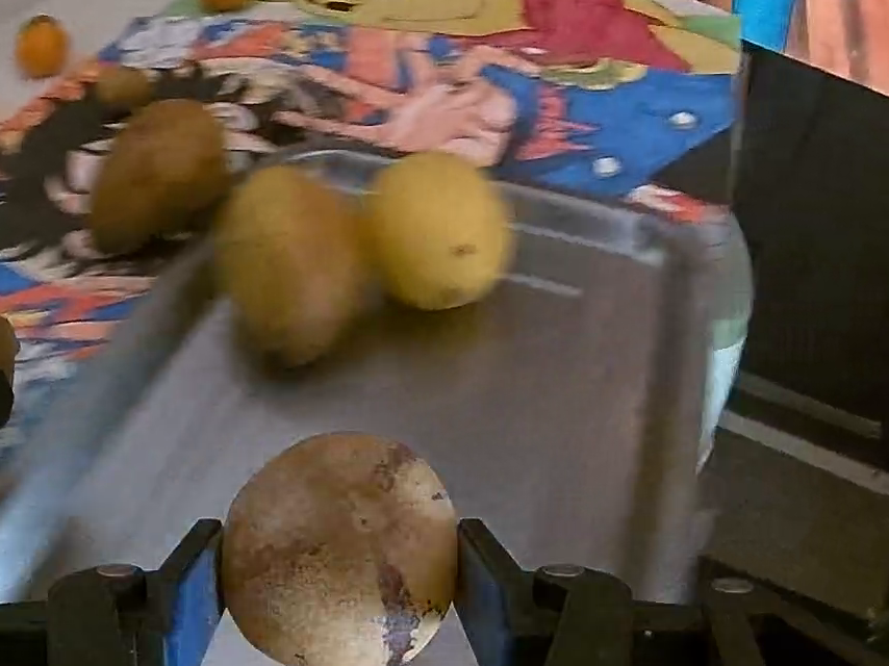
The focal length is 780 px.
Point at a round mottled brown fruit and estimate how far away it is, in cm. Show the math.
Pixel: (339, 542)
Edges: (221, 556), (456, 556)
Size in the image = 456 − 221 = 235 px
True size ≈ 3.9 cm
Depth = focal length × true size / size in the image = 780 × 3.9 / 235 = 12.9 cm
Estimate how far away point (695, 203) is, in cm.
32.7
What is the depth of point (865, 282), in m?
0.81
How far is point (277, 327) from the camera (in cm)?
26.1
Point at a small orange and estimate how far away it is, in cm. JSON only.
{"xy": [45, 44], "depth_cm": 41.9}
